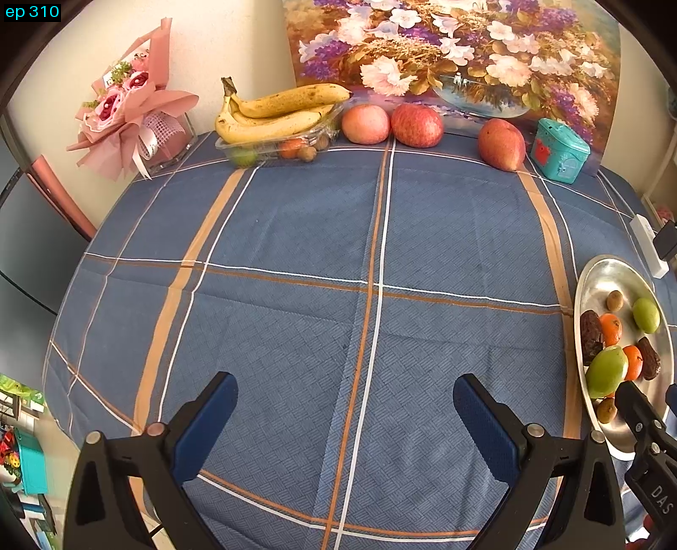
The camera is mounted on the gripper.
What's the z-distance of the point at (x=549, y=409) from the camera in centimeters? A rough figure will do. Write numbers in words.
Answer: Sixteen centimetres.
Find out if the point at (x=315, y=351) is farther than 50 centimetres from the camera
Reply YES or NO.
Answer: NO.
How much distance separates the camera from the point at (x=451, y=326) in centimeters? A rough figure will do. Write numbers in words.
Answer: Twenty-one centimetres.
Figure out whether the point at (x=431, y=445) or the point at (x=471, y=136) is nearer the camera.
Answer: The point at (x=431, y=445).
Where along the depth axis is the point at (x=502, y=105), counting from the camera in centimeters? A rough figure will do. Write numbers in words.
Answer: Twenty-eight centimetres.
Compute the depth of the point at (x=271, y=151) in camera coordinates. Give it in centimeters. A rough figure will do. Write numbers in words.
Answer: Thirty-three centimetres.
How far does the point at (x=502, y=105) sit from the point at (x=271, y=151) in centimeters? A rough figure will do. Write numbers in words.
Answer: Thirty-eight centimetres.
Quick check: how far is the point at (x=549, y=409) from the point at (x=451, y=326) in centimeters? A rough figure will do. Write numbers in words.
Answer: Thirteen centimetres.
